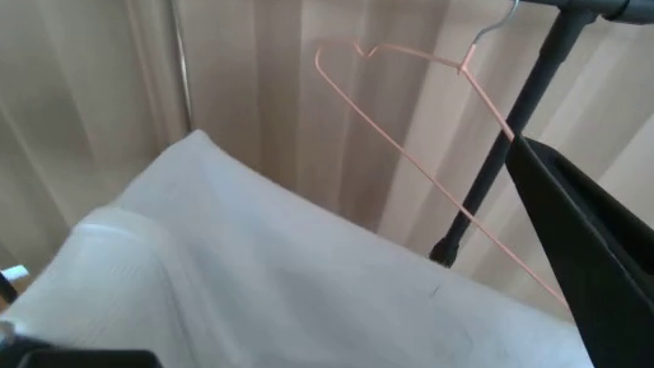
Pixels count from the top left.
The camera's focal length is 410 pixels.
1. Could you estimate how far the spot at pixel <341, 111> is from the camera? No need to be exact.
Roughly 0.72 m
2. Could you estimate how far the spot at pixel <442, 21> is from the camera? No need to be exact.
Roughly 0.57 m
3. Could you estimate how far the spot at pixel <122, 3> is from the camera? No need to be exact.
Roughly 0.59 m
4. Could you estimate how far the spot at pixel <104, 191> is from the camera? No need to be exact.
Roughly 0.89 m
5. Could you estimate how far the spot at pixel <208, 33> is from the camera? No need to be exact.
Roughly 0.62 m
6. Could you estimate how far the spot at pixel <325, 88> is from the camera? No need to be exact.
Roughly 0.69 m
